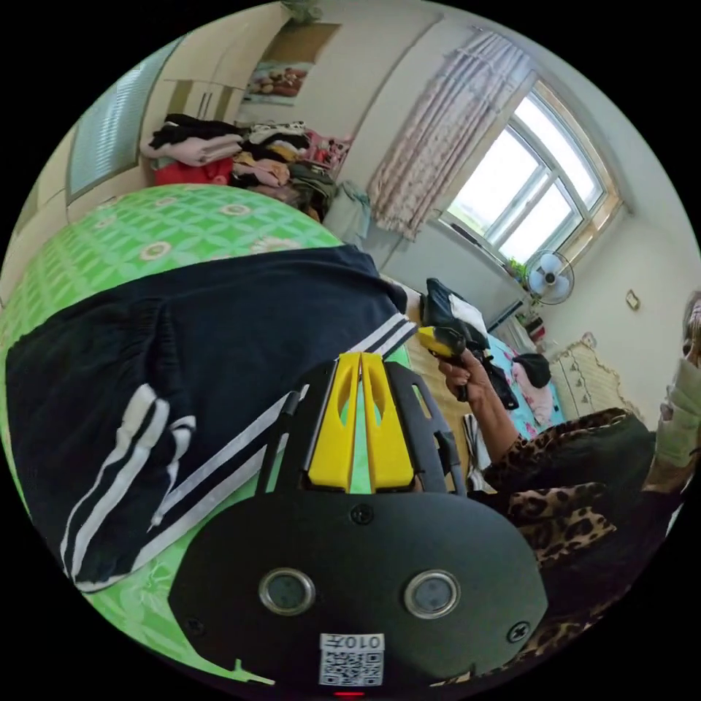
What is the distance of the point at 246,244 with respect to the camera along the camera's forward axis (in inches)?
16.25

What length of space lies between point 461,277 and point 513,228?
4.400 ft

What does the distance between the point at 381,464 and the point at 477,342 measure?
145.6 cm

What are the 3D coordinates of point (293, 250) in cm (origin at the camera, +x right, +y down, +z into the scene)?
(-14.1, -25.5, 44.3)

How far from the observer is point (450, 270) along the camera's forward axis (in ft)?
8.033

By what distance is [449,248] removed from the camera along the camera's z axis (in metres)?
2.245

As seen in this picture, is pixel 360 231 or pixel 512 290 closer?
pixel 360 231

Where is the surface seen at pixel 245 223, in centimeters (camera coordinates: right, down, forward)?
(-30.1, -37.7, 46.2)

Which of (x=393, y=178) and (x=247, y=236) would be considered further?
(x=393, y=178)

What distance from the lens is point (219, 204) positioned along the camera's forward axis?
1.559 ft

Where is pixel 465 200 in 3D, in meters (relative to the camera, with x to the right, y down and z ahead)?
(1.580, -2.181, 2.091)

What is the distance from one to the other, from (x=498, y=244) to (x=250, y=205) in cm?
347.2

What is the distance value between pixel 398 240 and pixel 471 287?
1.308 metres

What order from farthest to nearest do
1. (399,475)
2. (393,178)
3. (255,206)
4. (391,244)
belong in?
(391,244), (393,178), (255,206), (399,475)

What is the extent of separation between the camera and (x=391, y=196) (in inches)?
65.91

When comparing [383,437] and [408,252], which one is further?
[408,252]

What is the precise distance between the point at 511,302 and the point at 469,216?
1519mm

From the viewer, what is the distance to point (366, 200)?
175.0 cm

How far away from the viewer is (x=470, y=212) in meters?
2.223

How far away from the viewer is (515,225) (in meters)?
2.139

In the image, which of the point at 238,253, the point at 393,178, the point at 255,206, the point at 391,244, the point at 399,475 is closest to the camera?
the point at 399,475

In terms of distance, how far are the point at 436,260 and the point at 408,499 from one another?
2.864 metres

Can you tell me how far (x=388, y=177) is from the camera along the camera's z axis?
155.6 centimetres
